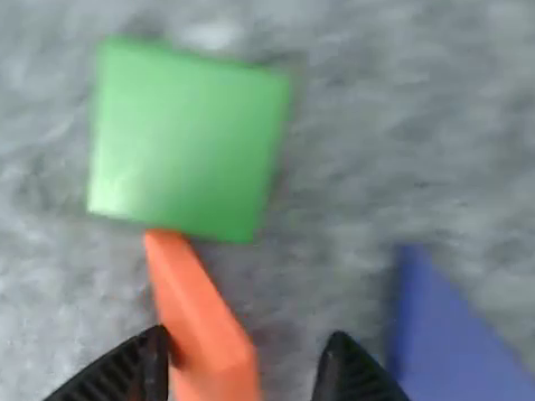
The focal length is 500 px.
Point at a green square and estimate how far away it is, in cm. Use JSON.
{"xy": [188, 123], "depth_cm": 9.8}
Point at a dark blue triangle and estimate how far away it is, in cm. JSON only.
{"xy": [471, 388], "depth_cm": 11.5}
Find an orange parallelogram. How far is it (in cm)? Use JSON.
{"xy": [205, 343], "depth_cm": 9.5}
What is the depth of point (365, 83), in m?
0.10
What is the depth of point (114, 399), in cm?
9.8
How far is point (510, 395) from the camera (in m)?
0.12
